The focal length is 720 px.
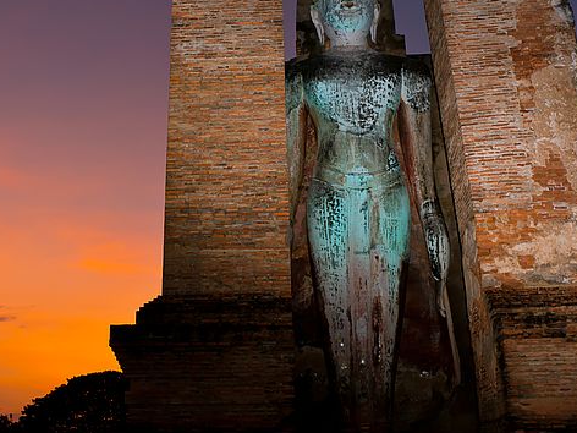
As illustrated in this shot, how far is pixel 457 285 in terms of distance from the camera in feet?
23.9

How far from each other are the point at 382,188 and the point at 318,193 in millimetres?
657

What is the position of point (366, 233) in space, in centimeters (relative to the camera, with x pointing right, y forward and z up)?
(79, 748, -17)

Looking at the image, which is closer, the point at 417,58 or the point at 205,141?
the point at 205,141

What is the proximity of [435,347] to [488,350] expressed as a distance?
3.08 ft

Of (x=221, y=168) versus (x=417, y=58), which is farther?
(x=417, y=58)

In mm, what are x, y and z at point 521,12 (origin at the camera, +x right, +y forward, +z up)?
(2298, 7405, 2014)

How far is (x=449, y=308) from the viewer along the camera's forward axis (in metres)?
7.19

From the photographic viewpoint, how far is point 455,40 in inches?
289

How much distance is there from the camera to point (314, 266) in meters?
7.41

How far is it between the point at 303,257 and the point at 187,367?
84.9 inches

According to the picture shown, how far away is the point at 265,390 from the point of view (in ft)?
18.8

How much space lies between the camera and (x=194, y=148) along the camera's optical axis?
6710mm

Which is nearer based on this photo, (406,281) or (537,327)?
(537,327)

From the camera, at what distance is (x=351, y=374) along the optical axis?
275 inches

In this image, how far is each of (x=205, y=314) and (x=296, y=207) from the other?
198 cm

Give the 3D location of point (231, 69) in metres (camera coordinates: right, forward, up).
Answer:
(-0.56, 7.05, 1.44)

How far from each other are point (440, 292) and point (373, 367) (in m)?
1.00

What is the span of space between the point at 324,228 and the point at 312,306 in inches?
32.1

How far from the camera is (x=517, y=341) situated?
19.7 feet

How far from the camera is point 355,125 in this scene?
25.4 ft
